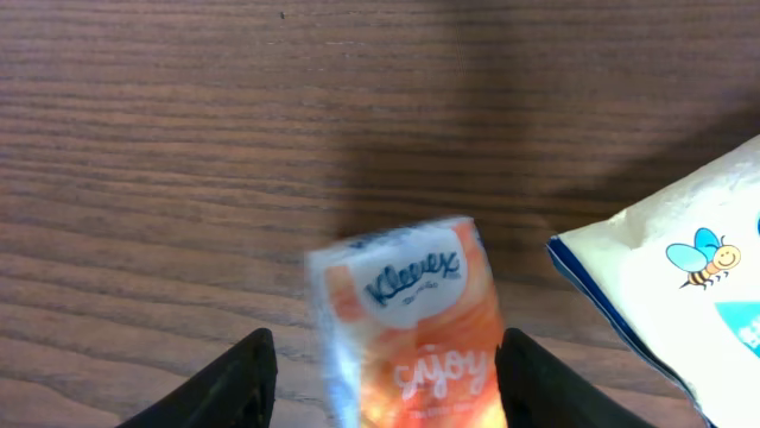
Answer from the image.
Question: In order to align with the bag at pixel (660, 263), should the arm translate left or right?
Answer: right

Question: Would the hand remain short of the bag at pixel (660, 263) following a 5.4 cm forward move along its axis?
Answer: no

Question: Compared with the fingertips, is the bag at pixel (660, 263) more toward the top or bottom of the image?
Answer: top

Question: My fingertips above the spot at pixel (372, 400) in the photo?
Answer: yes

